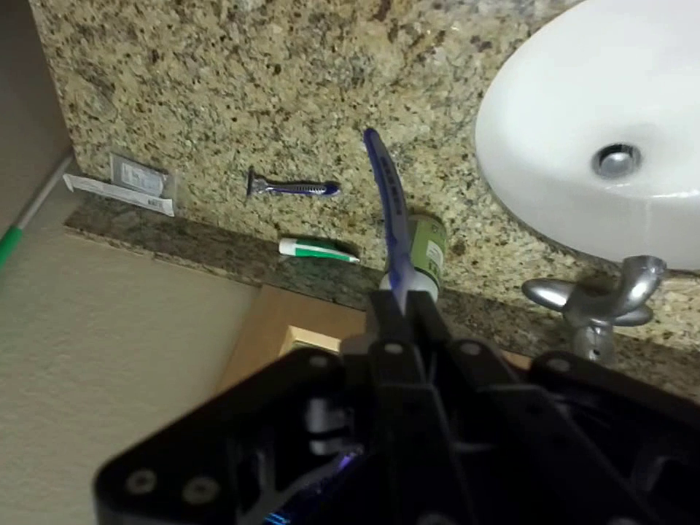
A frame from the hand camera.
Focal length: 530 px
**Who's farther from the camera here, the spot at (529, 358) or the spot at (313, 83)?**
the spot at (529, 358)

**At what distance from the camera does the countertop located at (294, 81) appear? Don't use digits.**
six hundred twelve millimetres

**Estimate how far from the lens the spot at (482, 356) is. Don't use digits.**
one hundred twenty-eight millimetres

